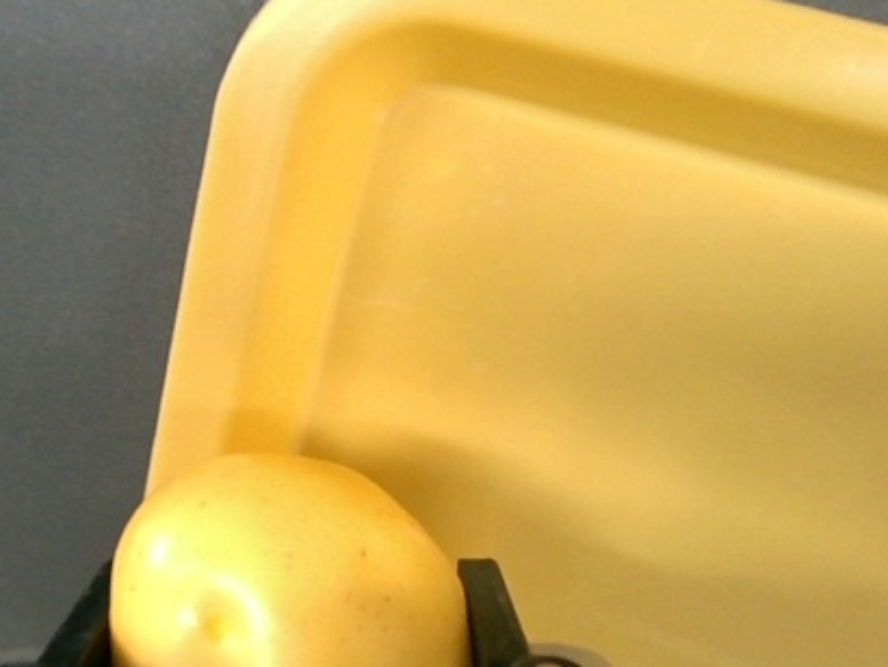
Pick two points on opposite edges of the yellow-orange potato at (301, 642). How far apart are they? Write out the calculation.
Real span ~ 5.6 cm
Endpoints: (111, 642), (468, 642)
Span in pixels = 468 - 111 = 357 px
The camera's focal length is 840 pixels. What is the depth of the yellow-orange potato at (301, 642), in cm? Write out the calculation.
Distance = focal length * real span / span in pixels = 840 * 5.6 / 357 = 13.2 cm
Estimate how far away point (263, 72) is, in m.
0.141
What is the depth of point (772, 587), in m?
0.173
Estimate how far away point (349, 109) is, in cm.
15.3
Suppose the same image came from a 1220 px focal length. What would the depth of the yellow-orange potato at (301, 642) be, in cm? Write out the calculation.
Distance = focal length * real span / span in pixels = 1220 * 5.6 / 357 = 19.1 cm
